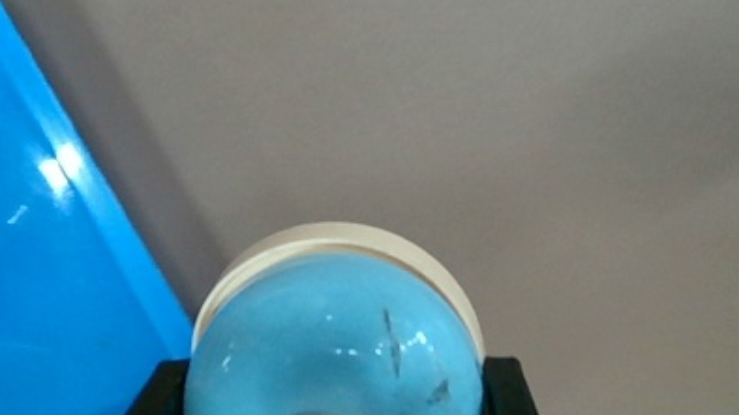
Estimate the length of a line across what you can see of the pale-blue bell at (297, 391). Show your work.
True size ≈ 5.5 cm
Opposite edges: (186, 388), (483, 396)
Size in the image = √((483 - 186)² + (396 - 388)²) = 297 px
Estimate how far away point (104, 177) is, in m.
0.30
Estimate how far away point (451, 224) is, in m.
0.33
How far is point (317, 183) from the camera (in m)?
0.33
